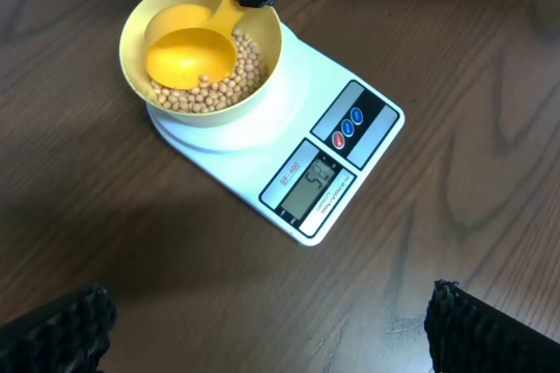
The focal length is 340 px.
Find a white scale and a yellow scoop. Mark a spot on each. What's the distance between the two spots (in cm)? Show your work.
White scale: pixel (292, 155), depth ≈ 28.2 cm
Yellow scoop: pixel (191, 50), depth ≈ 25.1 cm
Gap in the image plane ≈ 10.9 cm
Depth gap = 28.2 − 25.1 = 3.1 cm
Straight-line distance = √(gap in the image plane² + depth gap²) = √(10.9² + 3.1²) = 11.3 cm
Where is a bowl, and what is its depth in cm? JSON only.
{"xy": [260, 21], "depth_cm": 26.2}
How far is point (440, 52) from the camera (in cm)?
33.8
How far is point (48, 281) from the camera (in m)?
0.271
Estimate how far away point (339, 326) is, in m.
0.262
